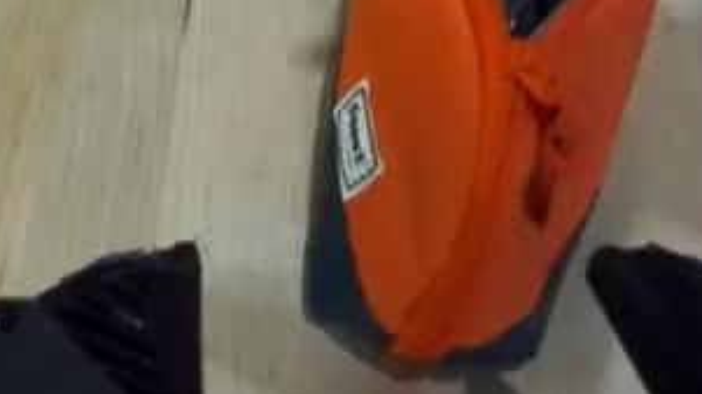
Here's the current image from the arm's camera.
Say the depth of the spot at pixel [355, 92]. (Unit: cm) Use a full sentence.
Relative to the camera, the spot at pixel [355, 92] sits at a depth of 28.9 centimetres.
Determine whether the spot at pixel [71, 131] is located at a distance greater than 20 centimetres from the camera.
Yes
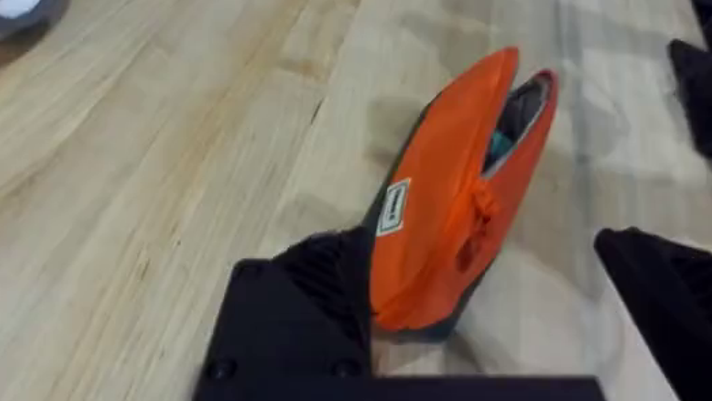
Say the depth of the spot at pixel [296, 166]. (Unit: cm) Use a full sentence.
Relative to the camera, the spot at pixel [296, 166] sits at a depth of 35.6 centimetres.
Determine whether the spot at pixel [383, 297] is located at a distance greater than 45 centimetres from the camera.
No
